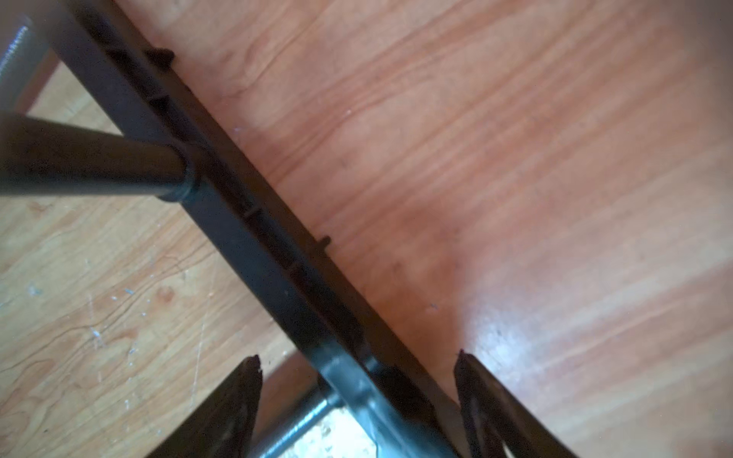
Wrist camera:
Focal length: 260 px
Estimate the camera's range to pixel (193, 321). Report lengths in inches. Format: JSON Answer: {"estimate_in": 4.7}
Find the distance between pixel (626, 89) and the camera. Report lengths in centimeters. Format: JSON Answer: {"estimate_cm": 9.1}
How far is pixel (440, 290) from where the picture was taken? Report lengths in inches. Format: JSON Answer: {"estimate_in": 4.1}
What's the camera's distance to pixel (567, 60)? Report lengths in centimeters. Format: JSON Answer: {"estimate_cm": 9.3}
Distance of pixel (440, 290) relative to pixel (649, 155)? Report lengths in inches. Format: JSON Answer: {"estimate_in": 3.4}
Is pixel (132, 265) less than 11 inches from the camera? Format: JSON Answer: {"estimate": true}
